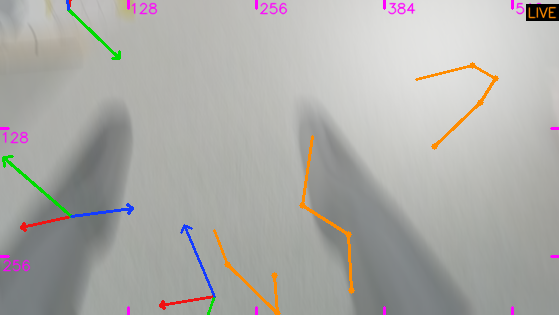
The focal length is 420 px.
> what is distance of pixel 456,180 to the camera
About 24.8 cm from the camera.
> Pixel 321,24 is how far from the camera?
Approximately 37.5 cm.
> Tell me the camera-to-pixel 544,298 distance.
The camera is 20.9 cm from pixel 544,298.
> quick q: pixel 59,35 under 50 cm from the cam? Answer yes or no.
no
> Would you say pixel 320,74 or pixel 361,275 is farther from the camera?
Pixel 320,74, by depth.
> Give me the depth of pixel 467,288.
It's roughly 21.5 cm from the lens.
